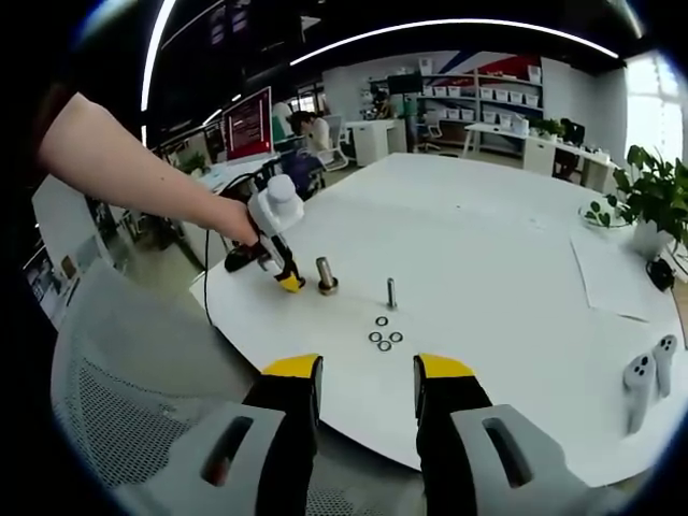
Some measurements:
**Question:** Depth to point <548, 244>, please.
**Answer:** About 16in.

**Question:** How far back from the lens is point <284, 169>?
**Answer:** Around 92in.

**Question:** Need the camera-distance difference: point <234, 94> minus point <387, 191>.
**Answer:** Around 115in deeper.

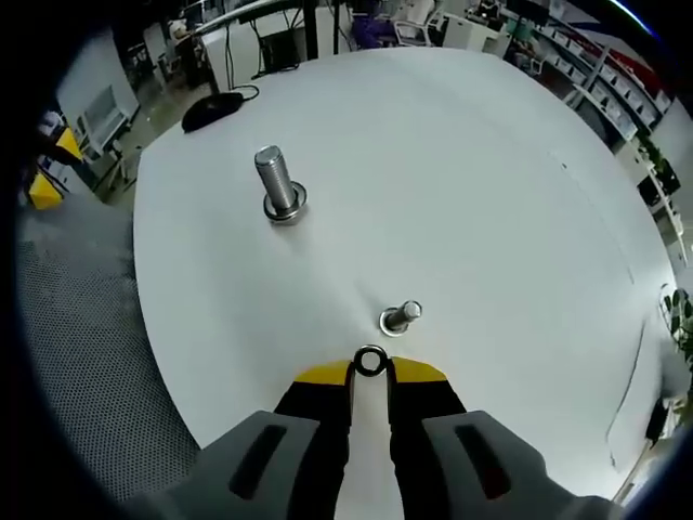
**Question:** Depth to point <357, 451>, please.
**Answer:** About 5in.

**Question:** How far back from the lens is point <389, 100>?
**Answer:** Around 10in.

